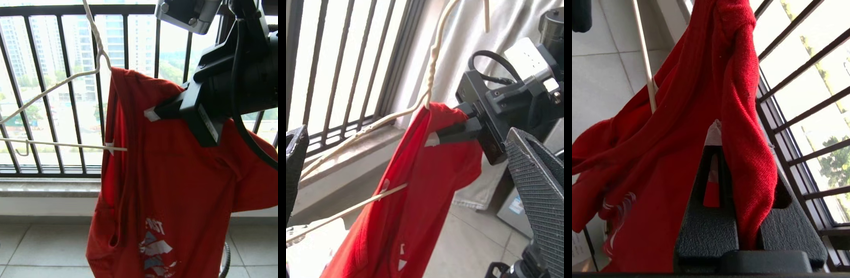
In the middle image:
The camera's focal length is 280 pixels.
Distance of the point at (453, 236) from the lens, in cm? 156.4
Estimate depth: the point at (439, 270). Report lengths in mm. 1338
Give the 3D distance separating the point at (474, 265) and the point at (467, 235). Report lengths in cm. 20.3
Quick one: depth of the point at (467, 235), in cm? 160.8
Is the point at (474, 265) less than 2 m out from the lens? Yep
